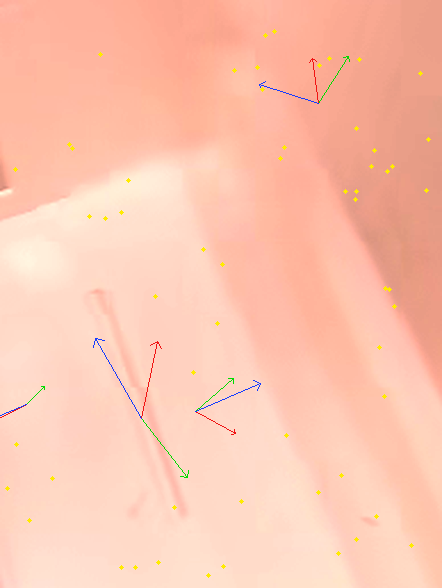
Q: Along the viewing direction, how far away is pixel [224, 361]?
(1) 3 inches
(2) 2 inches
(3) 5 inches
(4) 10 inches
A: 4
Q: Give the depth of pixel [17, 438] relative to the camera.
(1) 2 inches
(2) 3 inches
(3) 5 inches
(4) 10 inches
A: 4
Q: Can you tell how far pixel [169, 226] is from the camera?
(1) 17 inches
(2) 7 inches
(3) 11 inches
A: 3
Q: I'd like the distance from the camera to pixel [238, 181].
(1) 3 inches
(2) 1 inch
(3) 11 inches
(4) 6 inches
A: 3
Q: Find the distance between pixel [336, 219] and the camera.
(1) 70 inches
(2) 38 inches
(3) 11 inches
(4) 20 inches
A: 3
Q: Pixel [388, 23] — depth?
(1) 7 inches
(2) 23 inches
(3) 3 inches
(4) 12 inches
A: 4
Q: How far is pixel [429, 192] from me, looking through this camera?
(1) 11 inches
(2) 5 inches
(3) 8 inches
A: 1
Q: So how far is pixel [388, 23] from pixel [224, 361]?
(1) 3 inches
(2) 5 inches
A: 2
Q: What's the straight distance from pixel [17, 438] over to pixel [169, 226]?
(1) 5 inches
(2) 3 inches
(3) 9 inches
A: 2
